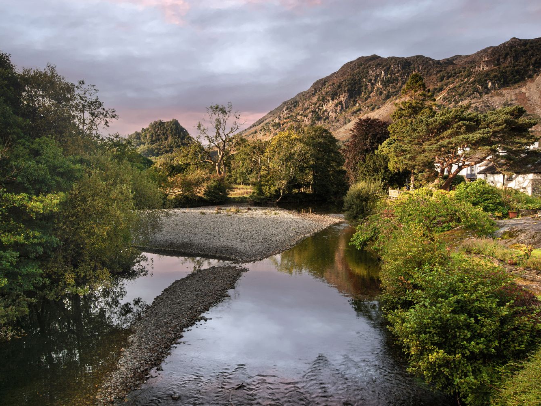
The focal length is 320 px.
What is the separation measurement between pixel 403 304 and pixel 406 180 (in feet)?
132

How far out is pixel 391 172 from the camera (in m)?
52.8

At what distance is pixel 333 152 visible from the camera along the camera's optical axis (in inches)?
2602

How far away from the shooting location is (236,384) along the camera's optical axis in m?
10.3

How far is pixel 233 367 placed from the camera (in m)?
11.3

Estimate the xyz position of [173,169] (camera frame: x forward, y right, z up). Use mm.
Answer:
(67865, -20850, 7141)

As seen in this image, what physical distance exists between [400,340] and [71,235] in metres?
16.2

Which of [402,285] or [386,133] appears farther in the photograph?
[386,133]

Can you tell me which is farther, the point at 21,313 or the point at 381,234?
the point at 381,234

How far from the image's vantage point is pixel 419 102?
51728 mm

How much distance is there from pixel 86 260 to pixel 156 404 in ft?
38.1

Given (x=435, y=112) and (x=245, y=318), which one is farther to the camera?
(x=435, y=112)

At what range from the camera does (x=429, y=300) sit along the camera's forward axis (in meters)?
9.43

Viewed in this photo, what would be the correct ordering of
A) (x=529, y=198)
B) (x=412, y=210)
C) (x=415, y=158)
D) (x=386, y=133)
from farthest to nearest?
(x=386, y=133) > (x=415, y=158) > (x=529, y=198) > (x=412, y=210)

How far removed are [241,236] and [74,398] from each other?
76.9ft

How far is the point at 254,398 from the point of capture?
962cm

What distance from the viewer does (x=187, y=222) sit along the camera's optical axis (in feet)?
128

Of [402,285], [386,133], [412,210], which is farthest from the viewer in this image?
[386,133]

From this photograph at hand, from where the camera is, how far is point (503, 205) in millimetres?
24602

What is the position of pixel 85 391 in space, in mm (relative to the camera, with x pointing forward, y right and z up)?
(9727, -5772, -5898)

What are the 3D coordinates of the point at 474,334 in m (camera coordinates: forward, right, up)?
(8.76, 5.43, -3.51)

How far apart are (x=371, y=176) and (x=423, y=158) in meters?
12.4

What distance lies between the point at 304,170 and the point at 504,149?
1264 inches
